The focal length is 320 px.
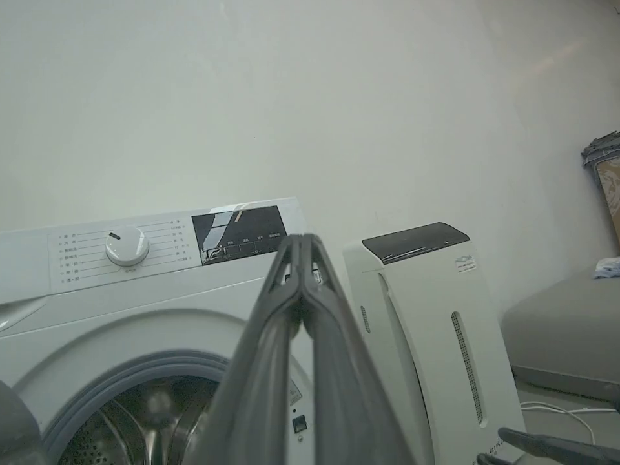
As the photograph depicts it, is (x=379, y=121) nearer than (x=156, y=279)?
No

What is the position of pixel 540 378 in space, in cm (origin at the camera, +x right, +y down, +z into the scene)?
(82.2, 52.3, 110.8)

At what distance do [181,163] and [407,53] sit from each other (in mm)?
1085

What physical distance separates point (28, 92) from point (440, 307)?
1.259 m

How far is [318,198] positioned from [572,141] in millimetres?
1658

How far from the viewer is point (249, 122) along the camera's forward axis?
1041 mm

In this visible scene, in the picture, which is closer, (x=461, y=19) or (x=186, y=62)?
(x=186, y=62)

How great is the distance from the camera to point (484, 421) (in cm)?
87.6

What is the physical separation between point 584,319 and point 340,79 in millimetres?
1186

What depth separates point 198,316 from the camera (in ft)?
1.562

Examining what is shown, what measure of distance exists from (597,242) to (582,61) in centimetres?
120.9

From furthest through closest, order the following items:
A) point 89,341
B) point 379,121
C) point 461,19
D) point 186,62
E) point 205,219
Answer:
point 461,19
point 379,121
point 186,62
point 205,219
point 89,341

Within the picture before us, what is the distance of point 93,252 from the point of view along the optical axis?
1.418 feet

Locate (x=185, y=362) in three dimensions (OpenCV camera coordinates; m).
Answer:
(-0.182, 0.190, 0.458)

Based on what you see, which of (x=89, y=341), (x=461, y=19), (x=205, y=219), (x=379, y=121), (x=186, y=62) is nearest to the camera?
(x=89, y=341)

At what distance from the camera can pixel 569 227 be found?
63.62 inches

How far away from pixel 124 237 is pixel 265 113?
2.493 ft

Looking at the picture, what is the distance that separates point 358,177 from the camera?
117.4 cm

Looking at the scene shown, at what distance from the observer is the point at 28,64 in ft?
2.627

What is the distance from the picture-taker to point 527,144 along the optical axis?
157.7 cm

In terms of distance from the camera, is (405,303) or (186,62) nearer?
(405,303)

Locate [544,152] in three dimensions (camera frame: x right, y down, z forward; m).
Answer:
(1.231, -0.420, 1.623)

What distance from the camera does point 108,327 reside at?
0.423 metres
